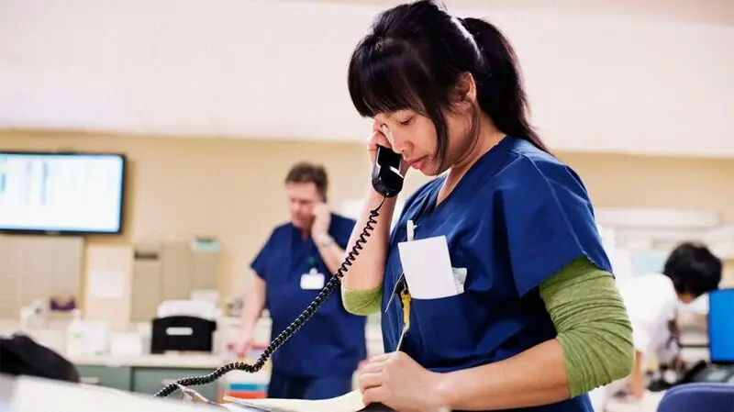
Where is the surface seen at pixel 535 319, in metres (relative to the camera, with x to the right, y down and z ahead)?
(0.17, 0.12, 0.73)

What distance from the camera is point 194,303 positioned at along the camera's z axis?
4051 millimetres

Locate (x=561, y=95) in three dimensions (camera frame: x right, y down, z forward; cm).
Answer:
(118, -66, 429)

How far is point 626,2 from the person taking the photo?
8.94 feet

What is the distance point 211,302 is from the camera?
513 centimetres

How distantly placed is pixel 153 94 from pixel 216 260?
4.64 feet

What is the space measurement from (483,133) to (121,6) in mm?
2673

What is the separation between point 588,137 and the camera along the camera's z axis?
5.32 metres

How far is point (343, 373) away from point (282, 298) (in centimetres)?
38

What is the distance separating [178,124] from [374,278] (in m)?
4.51

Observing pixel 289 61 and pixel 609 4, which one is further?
pixel 289 61

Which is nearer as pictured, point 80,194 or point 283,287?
point 283,287

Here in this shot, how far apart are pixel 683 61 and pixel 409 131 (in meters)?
3.32

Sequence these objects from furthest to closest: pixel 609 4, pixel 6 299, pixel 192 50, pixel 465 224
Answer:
pixel 6 299 > pixel 192 50 > pixel 609 4 > pixel 465 224

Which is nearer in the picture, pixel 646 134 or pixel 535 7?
pixel 535 7

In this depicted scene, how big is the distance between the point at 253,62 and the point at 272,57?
0.14 m

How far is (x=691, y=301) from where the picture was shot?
2.95 m

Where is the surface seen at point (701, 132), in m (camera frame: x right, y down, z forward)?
(2.41, -0.53, 5.12)

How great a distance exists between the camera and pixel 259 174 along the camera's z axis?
5520 millimetres

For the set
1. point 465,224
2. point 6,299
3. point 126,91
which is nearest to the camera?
point 465,224

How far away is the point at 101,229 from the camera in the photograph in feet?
17.5

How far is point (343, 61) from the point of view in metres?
3.72

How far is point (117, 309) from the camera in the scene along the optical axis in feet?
16.9
